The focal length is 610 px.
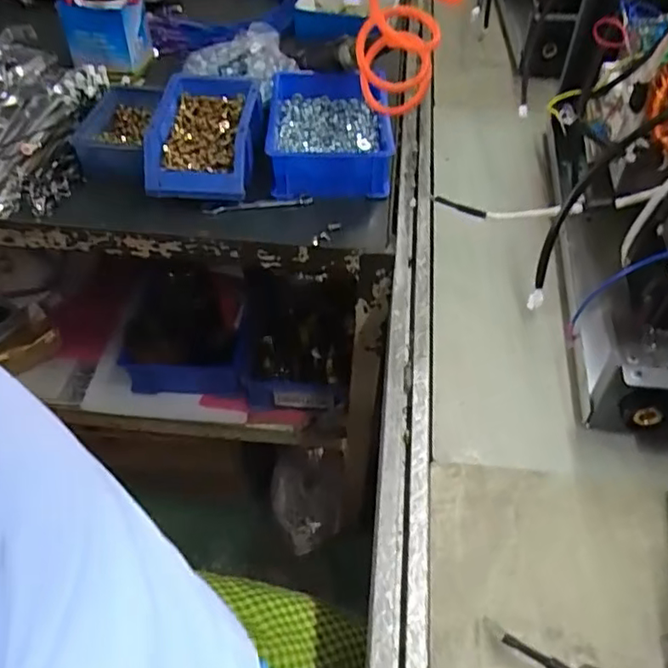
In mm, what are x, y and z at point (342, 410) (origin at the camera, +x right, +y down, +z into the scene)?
(13, 124, 988)

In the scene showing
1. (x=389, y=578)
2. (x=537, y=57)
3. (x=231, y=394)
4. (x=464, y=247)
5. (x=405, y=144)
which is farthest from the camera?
(x=231, y=394)

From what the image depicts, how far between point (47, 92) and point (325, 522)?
88.1cm

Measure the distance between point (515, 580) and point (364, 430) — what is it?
518 mm

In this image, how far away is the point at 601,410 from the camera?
0.51m

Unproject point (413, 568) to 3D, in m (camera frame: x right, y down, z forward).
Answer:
(0.060, 0.178, 0.458)

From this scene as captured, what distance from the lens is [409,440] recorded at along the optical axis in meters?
0.54

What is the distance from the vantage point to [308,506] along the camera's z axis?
1202 mm

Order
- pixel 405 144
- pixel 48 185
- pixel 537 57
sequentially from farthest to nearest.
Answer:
pixel 537 57 > pixel 405 144 > pixel 48 185

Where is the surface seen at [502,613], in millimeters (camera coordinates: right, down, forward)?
(121, 200, 433)

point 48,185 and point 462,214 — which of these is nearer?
point 462,214

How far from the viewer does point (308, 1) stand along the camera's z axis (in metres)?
0.95

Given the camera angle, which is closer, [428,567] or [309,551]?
[428,567]

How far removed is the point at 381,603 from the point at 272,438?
58.0 centimetres

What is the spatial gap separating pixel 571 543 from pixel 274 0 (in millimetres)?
1058

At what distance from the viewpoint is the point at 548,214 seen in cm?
61.0

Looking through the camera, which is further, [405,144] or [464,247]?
[405,144]

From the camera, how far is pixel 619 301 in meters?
0.65

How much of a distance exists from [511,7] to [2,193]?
910 millimetres

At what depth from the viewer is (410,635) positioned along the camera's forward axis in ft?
1.39

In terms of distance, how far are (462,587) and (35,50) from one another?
932mm

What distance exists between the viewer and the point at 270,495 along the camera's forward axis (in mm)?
1203

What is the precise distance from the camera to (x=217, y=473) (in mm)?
1196
